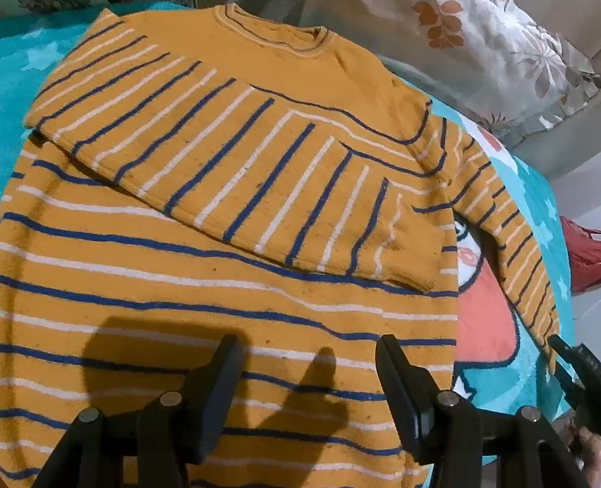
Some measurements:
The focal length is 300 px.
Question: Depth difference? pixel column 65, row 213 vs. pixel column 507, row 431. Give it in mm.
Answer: Just about 98 millimeters.

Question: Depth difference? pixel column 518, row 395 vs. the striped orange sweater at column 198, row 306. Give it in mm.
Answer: Just about 97 millimeters.

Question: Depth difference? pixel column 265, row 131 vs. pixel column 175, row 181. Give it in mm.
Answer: Just about 37 millimeters.

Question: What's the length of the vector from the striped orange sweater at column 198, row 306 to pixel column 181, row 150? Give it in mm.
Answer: I get 111 millimeters.

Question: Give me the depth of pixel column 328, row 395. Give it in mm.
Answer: 176 millimeters from the camera.

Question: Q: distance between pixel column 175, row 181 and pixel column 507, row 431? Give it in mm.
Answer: approx 216 millimeters

